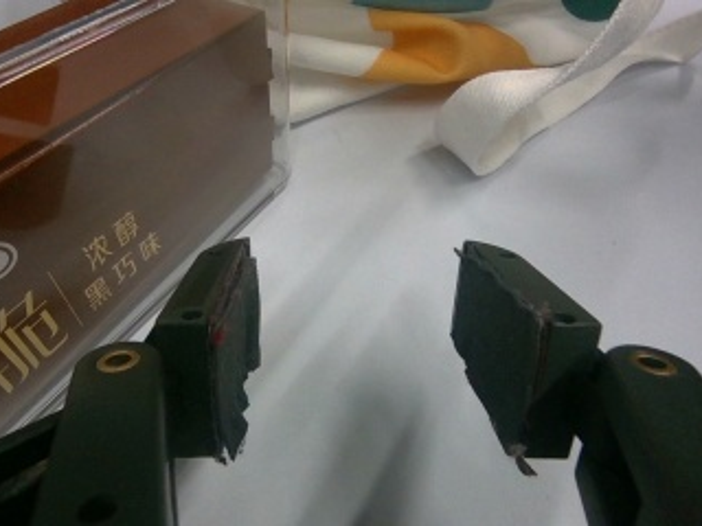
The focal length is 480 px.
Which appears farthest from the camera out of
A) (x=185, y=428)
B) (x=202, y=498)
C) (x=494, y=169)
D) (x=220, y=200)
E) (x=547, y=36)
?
(x=547, y=36)

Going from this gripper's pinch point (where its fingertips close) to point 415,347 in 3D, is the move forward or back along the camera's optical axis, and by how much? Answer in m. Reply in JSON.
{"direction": "forward", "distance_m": 0.020}

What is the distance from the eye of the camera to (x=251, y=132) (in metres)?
0.14

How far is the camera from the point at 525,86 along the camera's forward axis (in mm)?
142

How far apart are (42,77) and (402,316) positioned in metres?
0.10

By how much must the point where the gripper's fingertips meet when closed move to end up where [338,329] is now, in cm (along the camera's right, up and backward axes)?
(-0.4, -1.1, -2.2)

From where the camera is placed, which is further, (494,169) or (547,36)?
(547,36)

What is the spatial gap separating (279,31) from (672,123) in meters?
0.18

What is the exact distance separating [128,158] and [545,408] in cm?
9.6

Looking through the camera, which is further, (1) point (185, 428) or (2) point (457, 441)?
(2) point (457, 441)

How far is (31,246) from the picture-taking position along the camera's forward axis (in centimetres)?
8.9

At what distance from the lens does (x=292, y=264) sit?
0.492 ft

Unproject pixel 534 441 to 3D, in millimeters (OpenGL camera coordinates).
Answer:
(29, -29, -78)

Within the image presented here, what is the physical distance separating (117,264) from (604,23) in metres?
0.26

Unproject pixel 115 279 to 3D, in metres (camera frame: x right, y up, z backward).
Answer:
(-0.059, -0.004, -0.114)

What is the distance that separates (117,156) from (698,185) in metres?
0.20

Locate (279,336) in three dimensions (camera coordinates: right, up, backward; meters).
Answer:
(-0.020, -0.021, -0.133)

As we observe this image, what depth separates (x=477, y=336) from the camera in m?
0.09

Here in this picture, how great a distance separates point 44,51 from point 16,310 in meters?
0.05

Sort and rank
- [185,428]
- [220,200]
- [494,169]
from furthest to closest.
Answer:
1. [494,169]
2. [220,200]
3. [185,428]

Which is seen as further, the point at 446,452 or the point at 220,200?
the point at 220,200

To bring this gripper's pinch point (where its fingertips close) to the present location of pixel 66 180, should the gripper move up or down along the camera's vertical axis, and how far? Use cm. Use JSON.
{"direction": "up", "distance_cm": 2.4}

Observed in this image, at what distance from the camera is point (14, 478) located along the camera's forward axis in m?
0.06

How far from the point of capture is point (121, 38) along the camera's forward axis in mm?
91

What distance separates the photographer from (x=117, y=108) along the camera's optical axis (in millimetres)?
96

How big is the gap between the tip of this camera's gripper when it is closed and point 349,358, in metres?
0.03

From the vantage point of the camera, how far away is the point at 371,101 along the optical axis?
0.691ft
